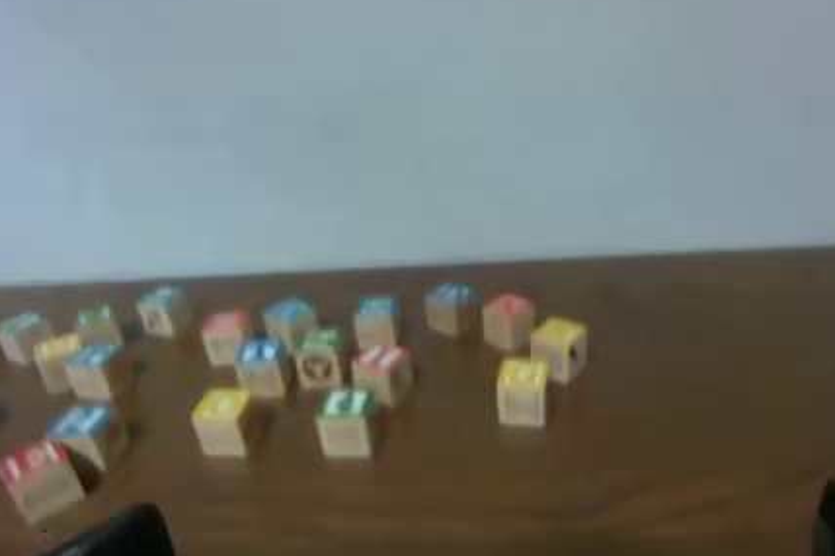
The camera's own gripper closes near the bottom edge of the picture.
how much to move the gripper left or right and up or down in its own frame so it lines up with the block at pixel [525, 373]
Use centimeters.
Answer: Move the gripper 2.8 centimeters to the right and 12.7 centimeters down.
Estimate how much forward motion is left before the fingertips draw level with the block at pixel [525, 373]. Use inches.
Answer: Close to 11.0 inches.
